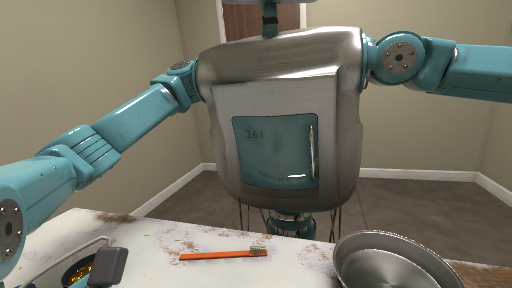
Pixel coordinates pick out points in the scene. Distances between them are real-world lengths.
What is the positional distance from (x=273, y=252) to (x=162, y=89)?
419 mm

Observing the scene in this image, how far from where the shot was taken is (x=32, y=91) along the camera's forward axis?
1.182 m

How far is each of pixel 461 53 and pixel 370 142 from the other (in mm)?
1934

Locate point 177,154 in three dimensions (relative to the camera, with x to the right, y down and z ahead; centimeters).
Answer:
(-87.8, 11.7, 234.7)

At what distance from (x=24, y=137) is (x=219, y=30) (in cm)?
181.6

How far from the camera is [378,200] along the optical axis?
1.800 meters

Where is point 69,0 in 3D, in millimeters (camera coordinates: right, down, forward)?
(-1202, -925, 1353)

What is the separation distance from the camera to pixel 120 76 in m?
1.692

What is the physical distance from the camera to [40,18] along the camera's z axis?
3.987 ft

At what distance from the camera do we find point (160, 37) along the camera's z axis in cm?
210.4

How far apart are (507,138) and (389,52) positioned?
2098 millimetres

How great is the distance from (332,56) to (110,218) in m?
0.649

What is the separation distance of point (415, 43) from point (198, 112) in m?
2.462

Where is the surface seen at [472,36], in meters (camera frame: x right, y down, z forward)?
(1.718, -0.853, 1.666)

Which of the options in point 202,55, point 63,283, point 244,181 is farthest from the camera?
point 244,181

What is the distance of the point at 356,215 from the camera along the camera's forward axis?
1.637 m

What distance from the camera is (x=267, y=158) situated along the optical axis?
0.505m

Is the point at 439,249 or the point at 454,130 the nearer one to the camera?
the point at 439,249

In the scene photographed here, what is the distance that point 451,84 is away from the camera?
1.244 feet

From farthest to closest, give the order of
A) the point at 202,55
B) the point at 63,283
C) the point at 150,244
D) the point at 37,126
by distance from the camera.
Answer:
the point at 37,126
the point at 202,55
the point at 150,244
the point at 63,283

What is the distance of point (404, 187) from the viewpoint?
196.1cm

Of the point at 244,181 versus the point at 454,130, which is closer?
the point at 244,181
